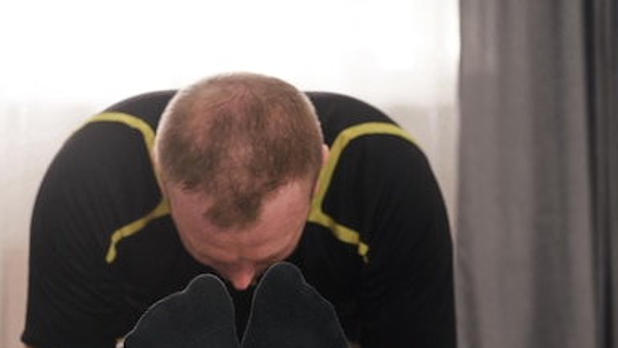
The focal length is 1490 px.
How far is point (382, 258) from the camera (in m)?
1.575
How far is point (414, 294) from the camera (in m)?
1.582
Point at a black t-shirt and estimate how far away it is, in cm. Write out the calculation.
Location: (335, 247)
Endpoints: (32, 231), (451, 247)
Size in pixels = √((451 - 32)² + (247 - 231)²) = 419 px
Real size ≈ 43.9 cm
Depth = focal length · real size / size in pixels = 1490 · 43.9 / 419 = 156.1 cm
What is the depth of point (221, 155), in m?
1.347
